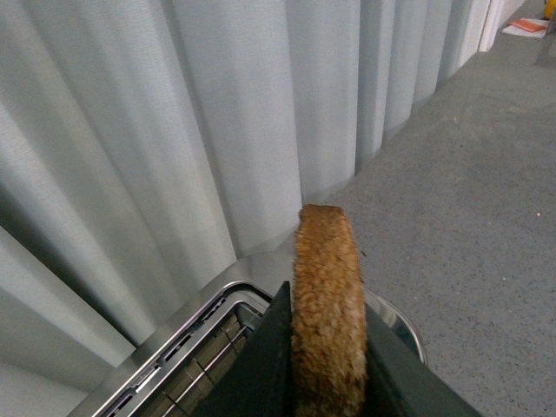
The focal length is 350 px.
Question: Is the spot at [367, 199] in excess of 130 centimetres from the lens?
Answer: no

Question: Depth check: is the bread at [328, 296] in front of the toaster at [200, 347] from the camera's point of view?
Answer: yes

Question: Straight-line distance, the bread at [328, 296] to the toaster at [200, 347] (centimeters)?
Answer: 17.3

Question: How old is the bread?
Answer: I can't tell the bread's age from the photo.

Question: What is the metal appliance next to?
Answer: It is next to a pale grey curtain.

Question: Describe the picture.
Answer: A dark gripper holds a piece of brown bread above a shiny metal appliance with a wire-lined slot, on a grey surface beside a pale curtain.

